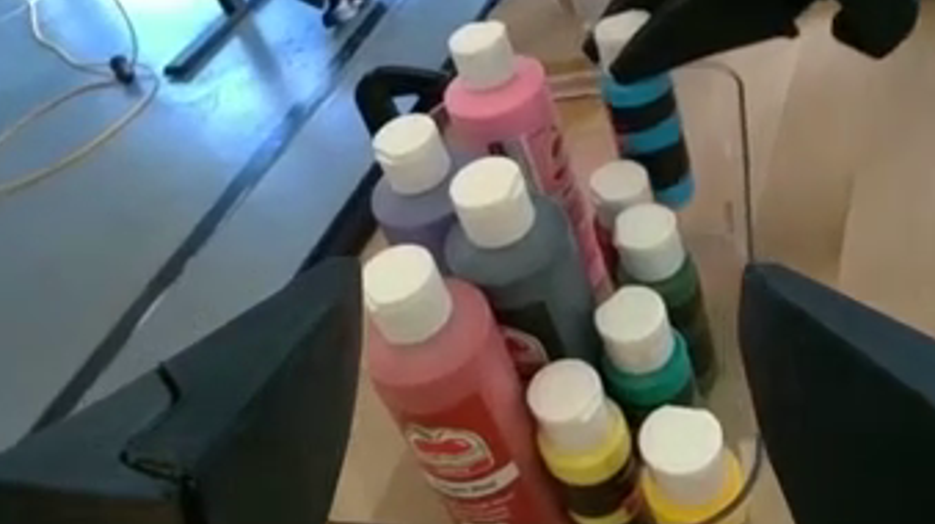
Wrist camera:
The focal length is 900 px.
> Discarding the one that sits higher in the picture, which of the pink bottle seen at column 442, row 370 or the white cap seen at column 406, row 290 is kept?
the pink bottle
> Cropping away the upper part of the picture bit by bit, which of the white cap seen at column 406, row 290 or the pink bottle seen at column 442, row 370 is the last to remain?
the pink bottle
